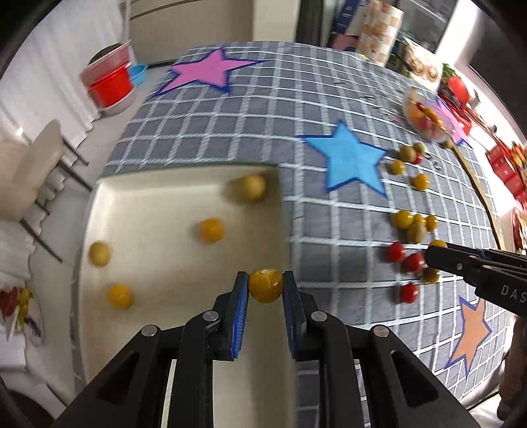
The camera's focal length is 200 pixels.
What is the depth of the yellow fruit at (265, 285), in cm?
11.4
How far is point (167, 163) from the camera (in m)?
0.221
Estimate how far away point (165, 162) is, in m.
0.222
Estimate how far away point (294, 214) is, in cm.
20.2
